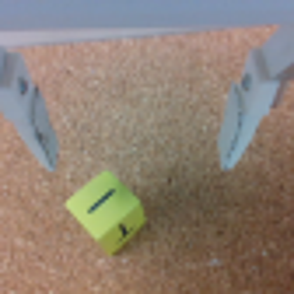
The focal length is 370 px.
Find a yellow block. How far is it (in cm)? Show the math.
Pixel: (106, 211)
Endpoints: (87, 230), (127, 191)
Size in pixels = √((127 - 87)² + (230 - 191)²) = 56 px
True size ≈ 3.2 cm
Depth = focal length · true size / size in pixels = 370 · 3.2 / 56 = 21.1 cm
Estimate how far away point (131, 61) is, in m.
0.326
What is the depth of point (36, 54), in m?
0.342
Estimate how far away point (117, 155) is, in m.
0.279
